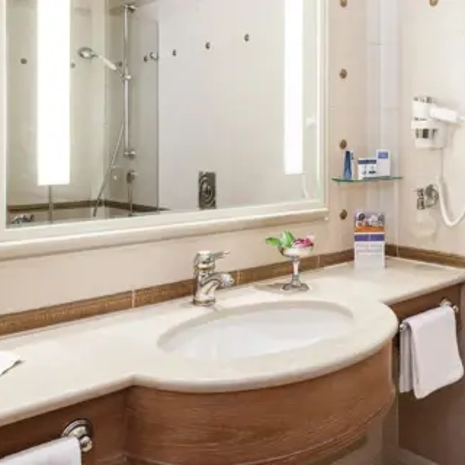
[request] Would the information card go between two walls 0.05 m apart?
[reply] No.
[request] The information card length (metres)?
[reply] Roughly 0.16 m.
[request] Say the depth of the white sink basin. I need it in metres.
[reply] It's roughly 2.09 m from the lens.
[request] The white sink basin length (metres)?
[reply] I'd put the white sink basin at 0.47 m.
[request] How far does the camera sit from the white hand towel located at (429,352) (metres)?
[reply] That's 2.20 m.
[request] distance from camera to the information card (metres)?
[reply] It's roughly 2.44 m from the lens.
